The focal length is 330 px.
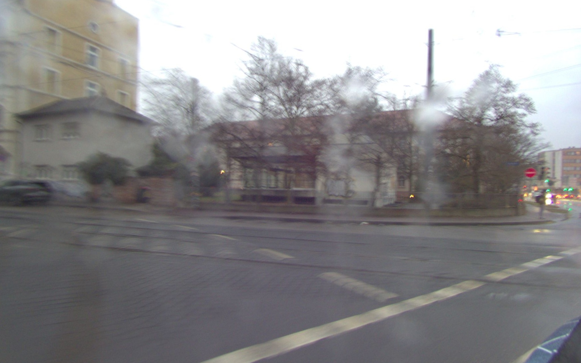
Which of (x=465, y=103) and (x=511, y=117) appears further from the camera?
(x=465, y=103)

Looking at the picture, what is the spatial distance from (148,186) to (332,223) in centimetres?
1268

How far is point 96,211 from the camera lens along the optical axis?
17.1 meters

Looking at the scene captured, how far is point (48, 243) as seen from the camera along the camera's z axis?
7777 millimetres

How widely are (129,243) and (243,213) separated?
9.05 m

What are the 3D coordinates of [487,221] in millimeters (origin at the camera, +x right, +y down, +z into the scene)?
(9785, 1918, 16640)

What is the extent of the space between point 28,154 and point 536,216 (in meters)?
37.5

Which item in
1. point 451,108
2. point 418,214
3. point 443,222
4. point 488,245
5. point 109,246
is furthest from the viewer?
point 451,108

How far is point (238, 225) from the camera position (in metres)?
12.5

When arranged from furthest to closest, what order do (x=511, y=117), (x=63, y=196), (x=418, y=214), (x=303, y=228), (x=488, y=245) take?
1. (x=63, y=196)
2. (x=511, y=117)
3. (x=418, y=214)
4. (x=303, y=228)
5. (x=488, y=245)

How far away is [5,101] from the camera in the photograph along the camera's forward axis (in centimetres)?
2679

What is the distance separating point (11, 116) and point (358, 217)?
29.7 meters

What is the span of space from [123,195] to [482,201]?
22812 mm

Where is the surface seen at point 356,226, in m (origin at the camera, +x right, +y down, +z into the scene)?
(2.58, 1.73, 13.05)

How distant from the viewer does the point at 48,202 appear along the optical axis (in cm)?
2164

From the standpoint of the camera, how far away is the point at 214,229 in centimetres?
1119

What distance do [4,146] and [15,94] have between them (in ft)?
14.1

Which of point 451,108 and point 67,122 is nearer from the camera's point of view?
point 451,108

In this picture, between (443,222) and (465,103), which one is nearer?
(443,222)

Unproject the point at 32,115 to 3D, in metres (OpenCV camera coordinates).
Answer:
(-20.71, -5.09, 26.08)

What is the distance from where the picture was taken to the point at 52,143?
25.1 metres

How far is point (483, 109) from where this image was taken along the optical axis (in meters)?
22.3

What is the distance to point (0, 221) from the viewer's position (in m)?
11.7
